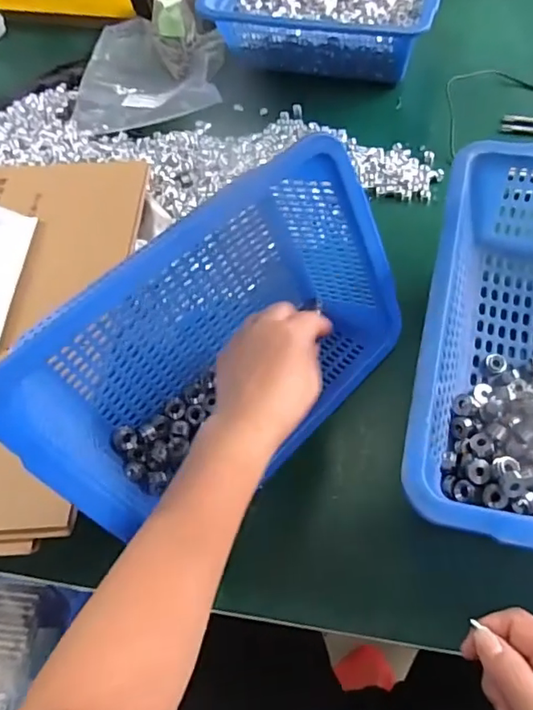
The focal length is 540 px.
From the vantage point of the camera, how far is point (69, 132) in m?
0.733

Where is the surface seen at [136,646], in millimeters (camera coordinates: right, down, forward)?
(-73, 174, 337)

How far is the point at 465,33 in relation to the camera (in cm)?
78.5

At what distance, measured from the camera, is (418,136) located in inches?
28.43

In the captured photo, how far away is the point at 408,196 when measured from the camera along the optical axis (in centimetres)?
62.7

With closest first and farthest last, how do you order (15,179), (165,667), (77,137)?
1. (165,667)
2. (15,179)
3. (77,137)

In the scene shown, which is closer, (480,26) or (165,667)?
(165,667)

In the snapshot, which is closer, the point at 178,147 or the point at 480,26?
the point at 178,147

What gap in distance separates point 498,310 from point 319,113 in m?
0.402

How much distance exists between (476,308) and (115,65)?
2.034ft

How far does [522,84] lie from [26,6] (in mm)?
786

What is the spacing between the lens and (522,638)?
319 millimetres

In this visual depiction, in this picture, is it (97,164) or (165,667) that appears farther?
(97,164)

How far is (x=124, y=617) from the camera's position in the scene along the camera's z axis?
1.122 ft

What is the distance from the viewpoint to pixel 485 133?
0.658 metres

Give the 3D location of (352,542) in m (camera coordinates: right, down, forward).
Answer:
(0.083, 0.170, 0.480)

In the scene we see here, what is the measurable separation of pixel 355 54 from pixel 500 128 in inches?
8.51

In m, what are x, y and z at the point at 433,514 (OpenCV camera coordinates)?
(0.116, 0.108, 0.350)

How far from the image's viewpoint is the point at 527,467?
0.406 metres

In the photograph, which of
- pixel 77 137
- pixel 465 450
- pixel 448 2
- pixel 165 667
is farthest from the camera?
pixel 448 2

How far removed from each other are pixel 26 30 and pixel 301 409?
81.9cm

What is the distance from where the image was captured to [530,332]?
0.508m

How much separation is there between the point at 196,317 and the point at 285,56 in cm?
45.4
